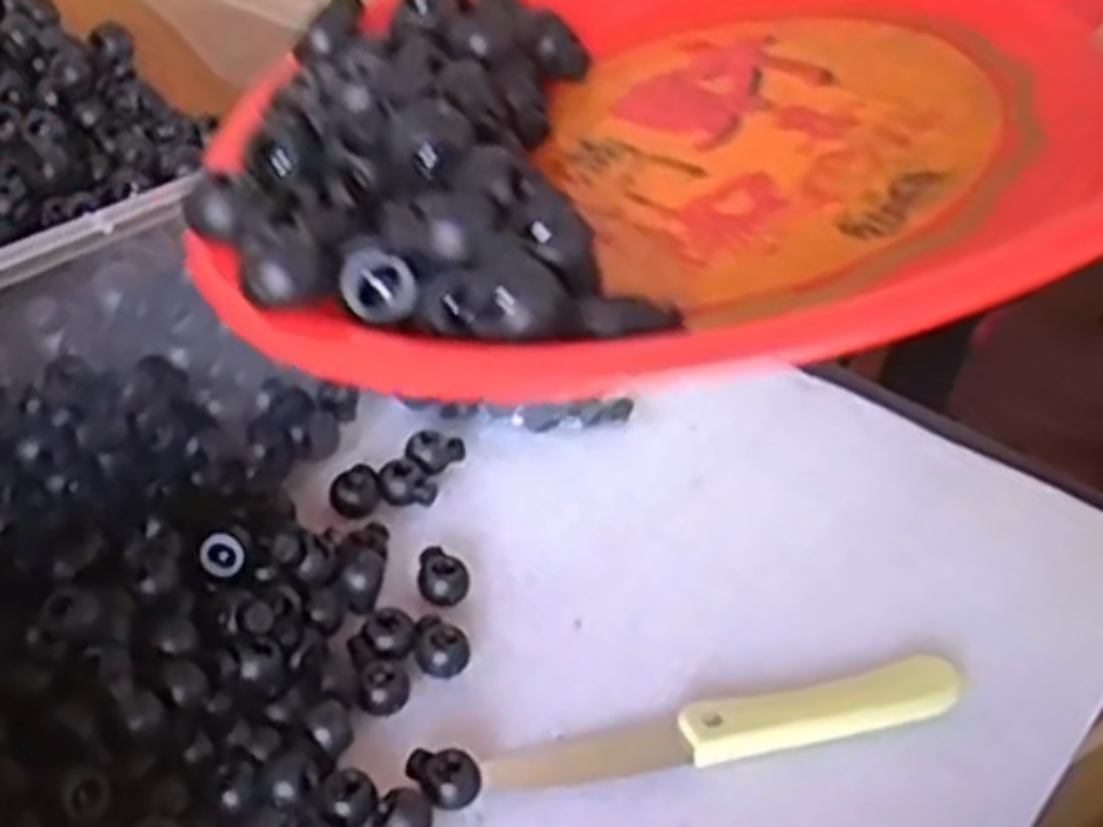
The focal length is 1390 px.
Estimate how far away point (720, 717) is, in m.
0.428
